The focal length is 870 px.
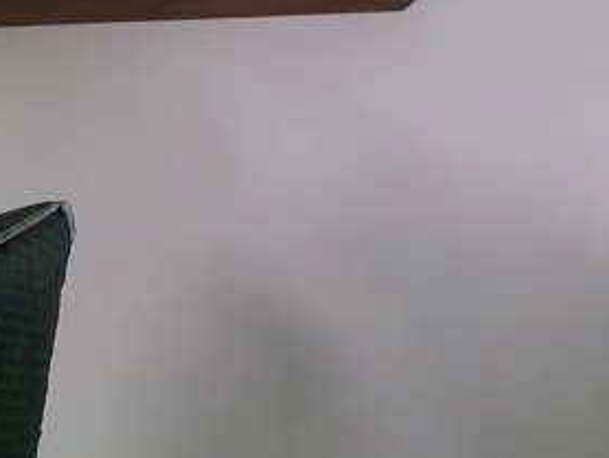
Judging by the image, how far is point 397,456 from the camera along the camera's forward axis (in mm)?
152

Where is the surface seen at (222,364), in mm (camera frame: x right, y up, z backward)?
(-15, -25, -159)

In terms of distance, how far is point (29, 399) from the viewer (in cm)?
8.7

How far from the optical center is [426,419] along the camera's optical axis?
155 millimetres

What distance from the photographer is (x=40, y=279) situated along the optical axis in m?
0.092

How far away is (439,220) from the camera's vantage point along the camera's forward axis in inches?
7.08

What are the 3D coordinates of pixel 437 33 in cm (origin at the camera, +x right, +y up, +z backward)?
(3.6, 5.3, -23.2)

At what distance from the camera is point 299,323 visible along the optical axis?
165mm

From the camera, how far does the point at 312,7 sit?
23.2 cm

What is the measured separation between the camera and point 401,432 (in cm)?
15.4

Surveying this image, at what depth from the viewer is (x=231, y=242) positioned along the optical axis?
17.6 centimetres
